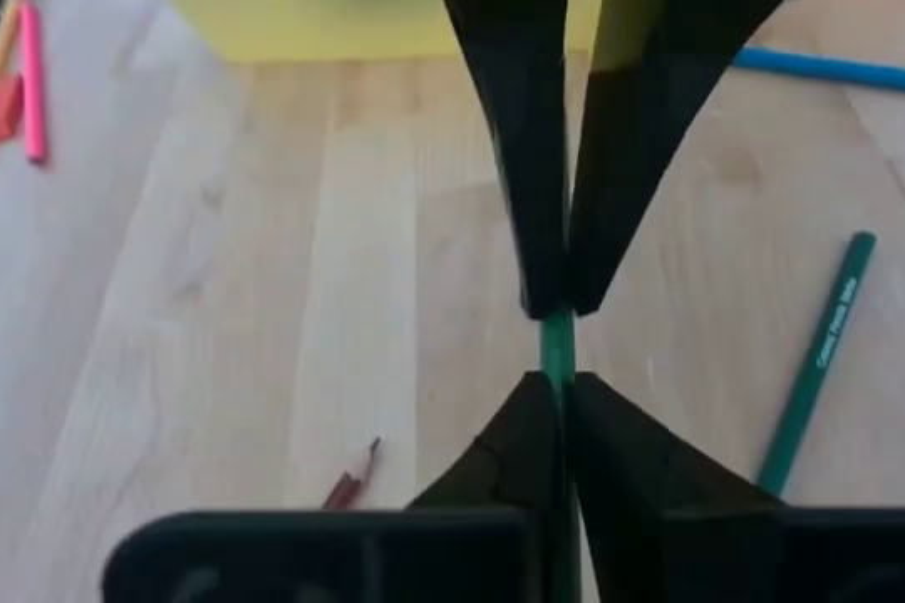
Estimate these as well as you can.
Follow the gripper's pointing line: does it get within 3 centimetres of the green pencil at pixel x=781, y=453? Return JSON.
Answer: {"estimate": false}
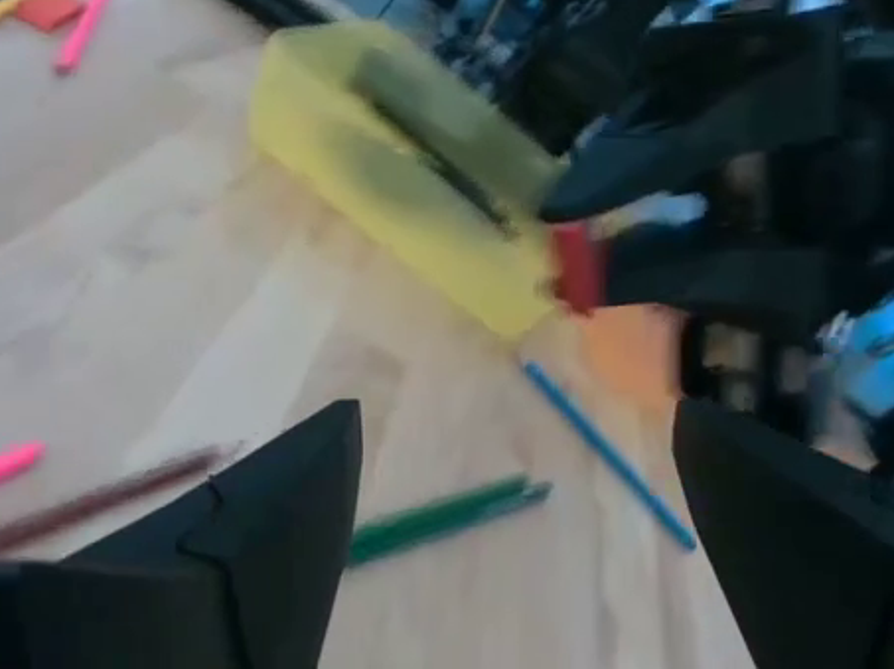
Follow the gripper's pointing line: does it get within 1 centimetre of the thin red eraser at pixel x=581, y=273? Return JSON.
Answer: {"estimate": false}
